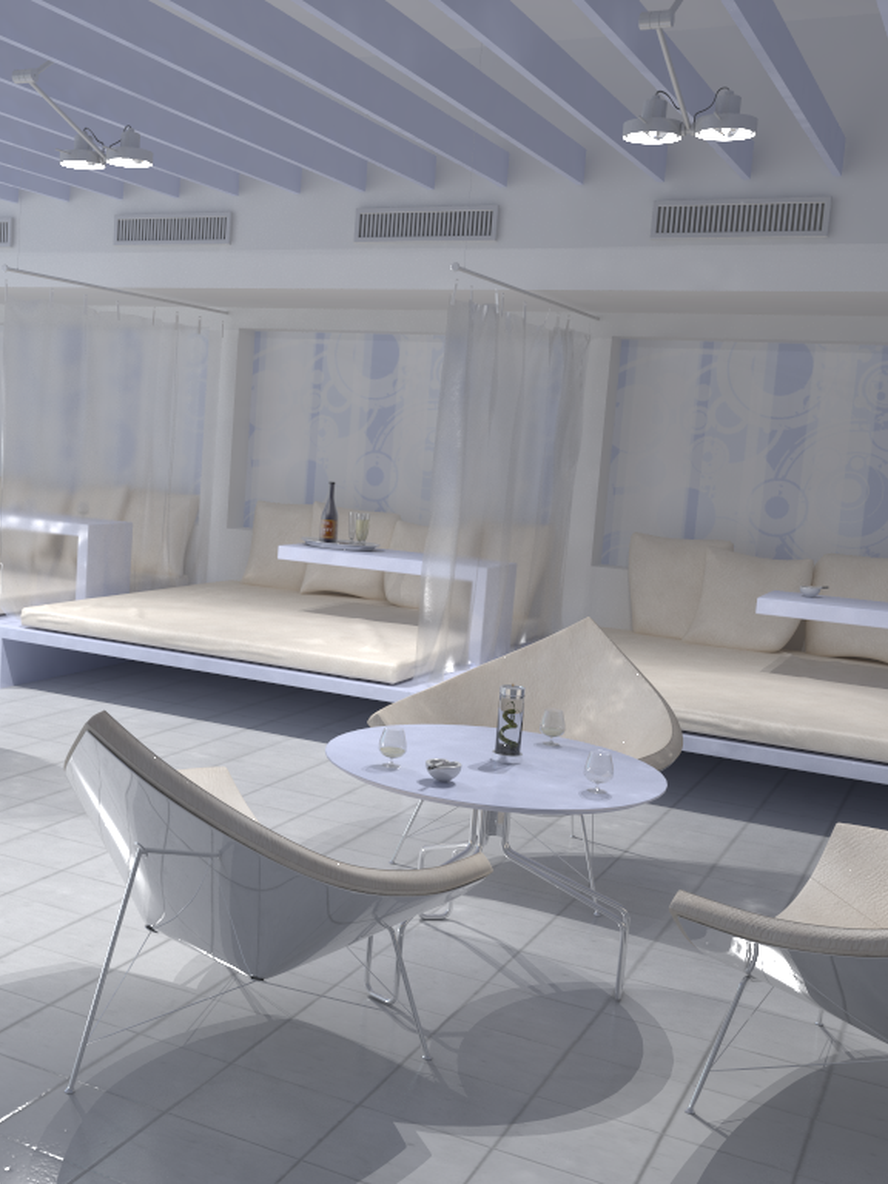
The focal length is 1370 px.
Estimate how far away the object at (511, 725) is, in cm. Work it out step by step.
Endpoints: (513, 684), (506, 757)
Physical size ≈ 17.9 cm
Apparent size = √((513 - 506)² + (757 - 684)²) = 73 px
Distance from the camera = focal length × physical size / apparent size = 1370 × 17.9 / 73 = 335.9 cm
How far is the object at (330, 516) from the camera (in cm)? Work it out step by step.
Endpoints: (331, 482), (328, 543)
Physical size ≈ 30.3 cm
Apparent size = √((331 - 328)² + (543 - 482)²) = 61 px
Distance from the camera = focal length × physical size / apparent size = 1370 × 30.3 / 61 = 680.5 cm
